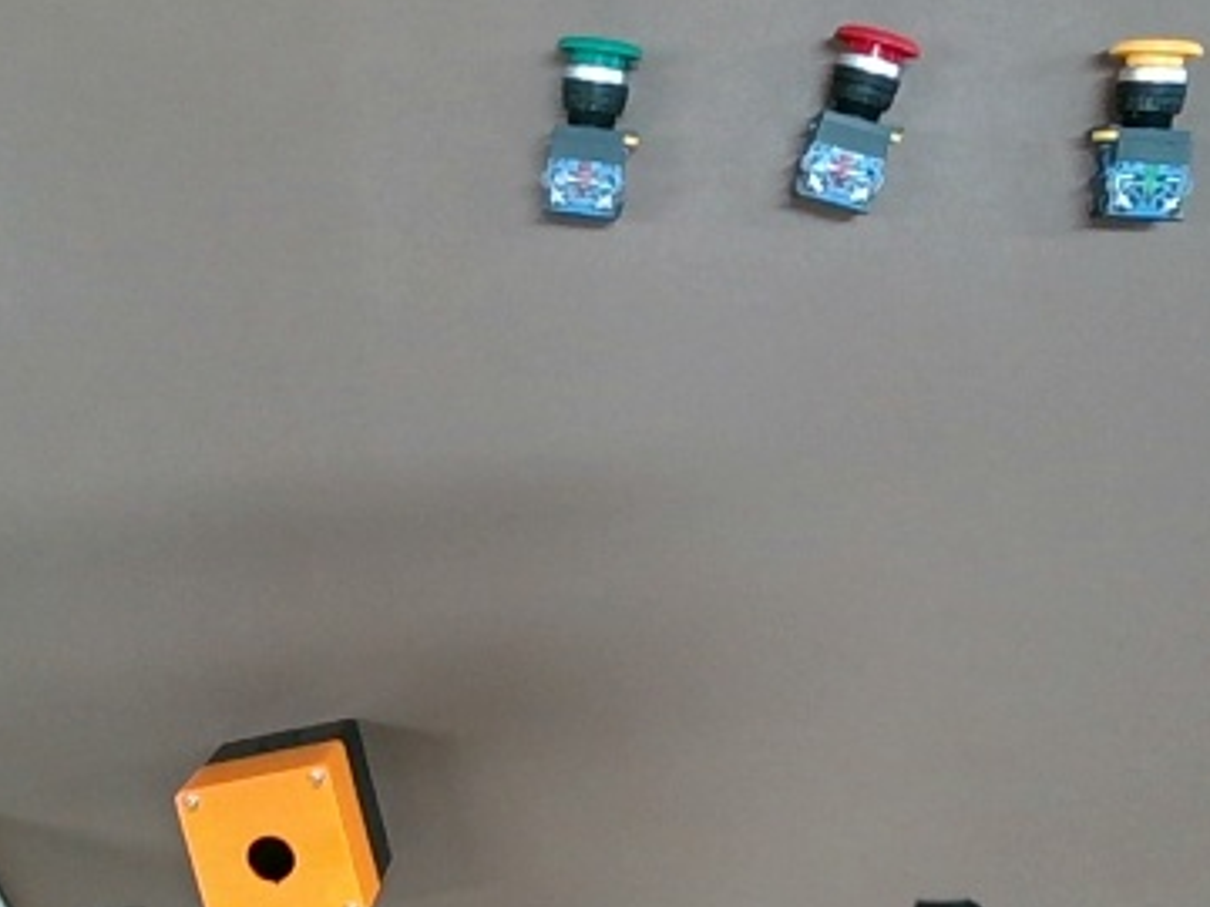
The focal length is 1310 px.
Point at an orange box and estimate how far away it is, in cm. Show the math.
Pixel: (284, 828)
Edge pixels: (192, 859), (378, 814)
Apparent size = sqrt((378 - 192)^2 + (859 - 814)^2) = 191 px
True size: about 8.5 cm
Distance from the camera = focal length * true size / apparent size = 1310 * 8.5 / 191 = 58.3 cm
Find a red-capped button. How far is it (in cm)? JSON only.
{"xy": [865, 38], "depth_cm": 56.1}
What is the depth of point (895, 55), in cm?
56.3
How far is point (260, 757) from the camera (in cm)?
60.5
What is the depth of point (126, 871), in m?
0.65
